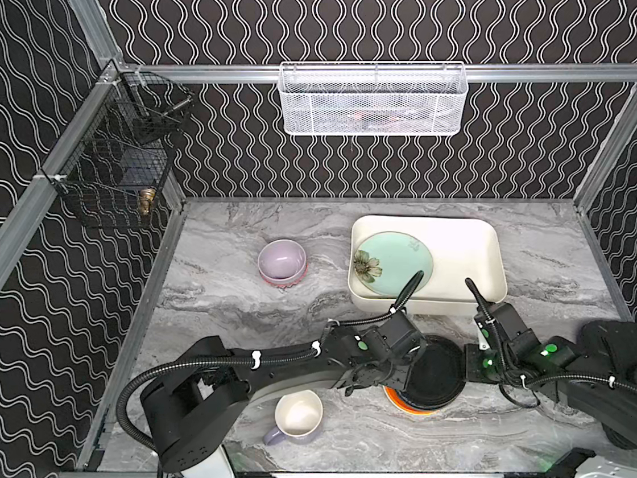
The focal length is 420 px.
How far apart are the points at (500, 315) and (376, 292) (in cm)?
38.8
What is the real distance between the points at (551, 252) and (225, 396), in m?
0.94
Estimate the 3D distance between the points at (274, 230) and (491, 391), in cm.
67.0
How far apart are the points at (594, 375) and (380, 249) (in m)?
0.62
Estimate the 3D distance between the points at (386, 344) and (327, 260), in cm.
46.4
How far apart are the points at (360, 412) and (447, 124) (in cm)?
63.2
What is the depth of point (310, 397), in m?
0.80
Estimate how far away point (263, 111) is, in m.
1.05
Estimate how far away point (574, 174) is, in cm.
119.4
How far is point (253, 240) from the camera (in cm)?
113.7
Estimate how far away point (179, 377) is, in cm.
48.4
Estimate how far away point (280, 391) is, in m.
0.52
